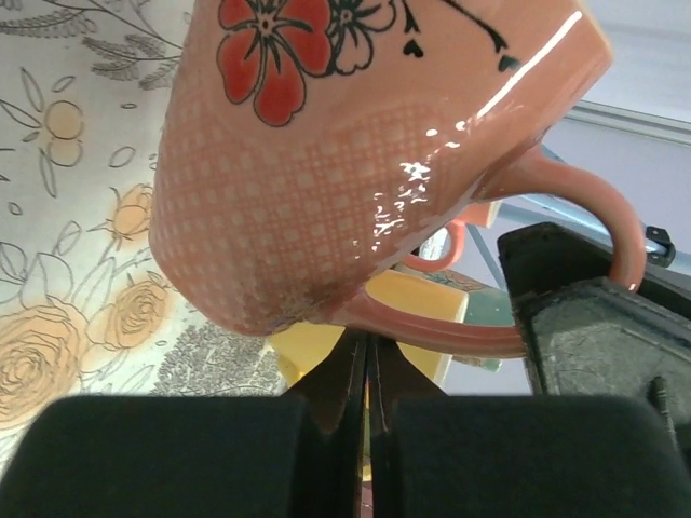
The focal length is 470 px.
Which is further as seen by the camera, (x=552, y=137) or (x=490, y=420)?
(x=552, y=137)

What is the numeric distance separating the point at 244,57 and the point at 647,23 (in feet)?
1.951

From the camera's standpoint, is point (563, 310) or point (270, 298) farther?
point (270, 298)

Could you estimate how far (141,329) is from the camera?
18.0cm

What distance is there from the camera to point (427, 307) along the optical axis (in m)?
0.239

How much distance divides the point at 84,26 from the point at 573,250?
0.436ft

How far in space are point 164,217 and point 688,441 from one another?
0.435 feet

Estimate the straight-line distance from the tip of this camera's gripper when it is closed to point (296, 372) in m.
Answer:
0.131

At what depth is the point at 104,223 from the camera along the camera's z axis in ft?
0.488

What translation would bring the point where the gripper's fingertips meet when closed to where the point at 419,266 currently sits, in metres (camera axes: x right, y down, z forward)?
(0.035, -0.016, 0.114)

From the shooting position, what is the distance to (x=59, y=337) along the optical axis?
14.7cm

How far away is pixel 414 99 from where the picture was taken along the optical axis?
0.262ft

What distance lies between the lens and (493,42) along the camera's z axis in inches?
3.00

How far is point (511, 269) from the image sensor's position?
0.099 m

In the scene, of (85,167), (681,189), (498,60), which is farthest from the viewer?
(681,189)

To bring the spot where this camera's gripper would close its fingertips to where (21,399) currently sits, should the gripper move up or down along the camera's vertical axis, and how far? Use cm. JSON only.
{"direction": "down", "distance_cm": 2.1}

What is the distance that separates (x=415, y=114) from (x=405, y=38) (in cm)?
1.2

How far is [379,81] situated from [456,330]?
0.197ft

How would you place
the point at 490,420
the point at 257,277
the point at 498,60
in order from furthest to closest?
the point at 257,277 > the point at 498,60 > the point at 490,420

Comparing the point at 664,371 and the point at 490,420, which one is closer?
the point at 490,420

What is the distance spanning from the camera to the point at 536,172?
0.093 meters

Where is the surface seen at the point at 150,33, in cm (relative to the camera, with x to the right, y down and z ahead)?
(-5.8, -6.7, 14.2)

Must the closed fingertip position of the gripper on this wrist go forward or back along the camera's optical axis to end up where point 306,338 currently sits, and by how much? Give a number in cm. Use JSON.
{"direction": "forward", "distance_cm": 10.7}

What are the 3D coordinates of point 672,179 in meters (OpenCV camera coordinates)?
(0.551, -0.134, 0.742)

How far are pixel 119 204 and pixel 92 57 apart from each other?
44 millimetres

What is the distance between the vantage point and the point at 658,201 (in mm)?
751

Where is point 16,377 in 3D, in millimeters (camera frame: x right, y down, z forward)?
(-94, 34, 138)
